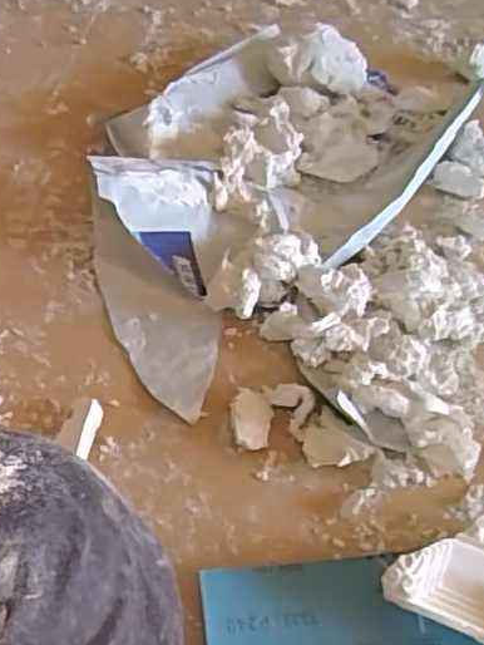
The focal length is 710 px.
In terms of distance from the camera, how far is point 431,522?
1.609 ft

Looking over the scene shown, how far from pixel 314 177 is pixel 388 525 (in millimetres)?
339

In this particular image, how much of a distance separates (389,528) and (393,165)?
0.353 meters

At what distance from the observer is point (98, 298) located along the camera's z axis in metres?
0.587

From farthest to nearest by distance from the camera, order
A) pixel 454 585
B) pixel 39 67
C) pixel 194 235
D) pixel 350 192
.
pixel 39 67, pixel 350 192, pixel 194 235, pixel 454 585

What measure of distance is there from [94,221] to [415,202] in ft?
0.977

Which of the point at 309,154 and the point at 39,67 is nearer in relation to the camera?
the point at 309,154

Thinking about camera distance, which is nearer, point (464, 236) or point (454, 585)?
point (454, 585)

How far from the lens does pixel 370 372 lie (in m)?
0.526

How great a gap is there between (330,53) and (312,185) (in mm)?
161

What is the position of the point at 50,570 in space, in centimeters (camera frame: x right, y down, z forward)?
(-5.8, 7.5, 21.0)

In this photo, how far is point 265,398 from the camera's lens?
0.531 m

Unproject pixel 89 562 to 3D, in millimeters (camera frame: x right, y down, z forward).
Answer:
(-48, 76, 219)

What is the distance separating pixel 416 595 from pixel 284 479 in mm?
118

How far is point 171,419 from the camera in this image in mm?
523

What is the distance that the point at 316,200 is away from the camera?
0.679 meters

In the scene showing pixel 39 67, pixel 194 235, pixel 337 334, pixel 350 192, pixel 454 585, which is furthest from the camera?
pixel 39 67

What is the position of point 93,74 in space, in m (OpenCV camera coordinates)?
(-0.160, -0.264, 0.772)

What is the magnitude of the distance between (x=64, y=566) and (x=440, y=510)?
0.347m

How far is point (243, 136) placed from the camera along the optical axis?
64.8 centimetres

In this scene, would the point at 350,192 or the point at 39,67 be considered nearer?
the point at 350,192

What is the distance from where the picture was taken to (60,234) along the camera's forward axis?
62.7 cm

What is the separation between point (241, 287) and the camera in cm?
55.8
